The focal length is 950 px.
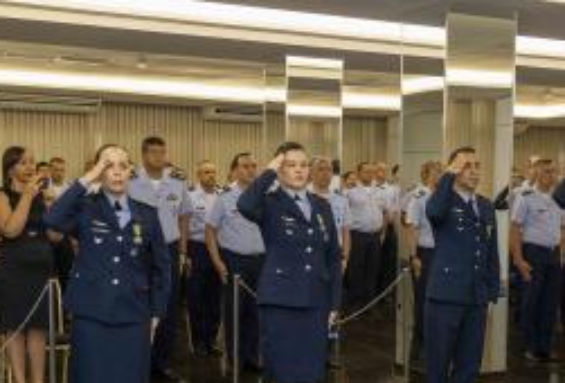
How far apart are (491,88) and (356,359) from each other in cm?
258

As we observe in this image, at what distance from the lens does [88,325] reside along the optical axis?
13.9ft

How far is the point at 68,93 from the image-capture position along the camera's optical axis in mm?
15525

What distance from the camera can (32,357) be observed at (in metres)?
6.21

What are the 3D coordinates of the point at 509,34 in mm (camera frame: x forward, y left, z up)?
(7774, -1868, 1281)

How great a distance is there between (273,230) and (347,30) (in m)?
5.31

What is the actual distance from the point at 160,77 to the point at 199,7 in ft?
17.1

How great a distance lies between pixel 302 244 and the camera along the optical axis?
464cm

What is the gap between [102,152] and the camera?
4.32 metres

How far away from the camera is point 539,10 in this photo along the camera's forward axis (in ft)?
25.5

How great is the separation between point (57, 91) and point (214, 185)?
665 centimetres

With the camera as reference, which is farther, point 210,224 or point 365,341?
point 365,341

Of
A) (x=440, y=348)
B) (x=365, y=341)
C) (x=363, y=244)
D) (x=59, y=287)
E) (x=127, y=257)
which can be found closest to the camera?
(x=127, y=257)

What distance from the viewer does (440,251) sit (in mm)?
5208

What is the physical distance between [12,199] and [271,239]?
5.86 feet

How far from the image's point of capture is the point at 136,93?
1519 cm

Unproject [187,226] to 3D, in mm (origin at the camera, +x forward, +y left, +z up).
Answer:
(8385, 813, -312)

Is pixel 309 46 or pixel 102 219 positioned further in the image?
pixel 309 46

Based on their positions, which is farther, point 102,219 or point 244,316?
point 244,316

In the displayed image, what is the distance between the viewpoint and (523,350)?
8378mm

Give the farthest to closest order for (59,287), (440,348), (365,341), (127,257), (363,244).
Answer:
(363,244) → (365,341) → (59,287) → (440,348) → (127,257)

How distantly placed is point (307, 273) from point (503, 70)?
3758 millimetres

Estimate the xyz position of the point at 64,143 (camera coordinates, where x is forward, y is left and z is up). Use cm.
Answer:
(1609, 354, 76)
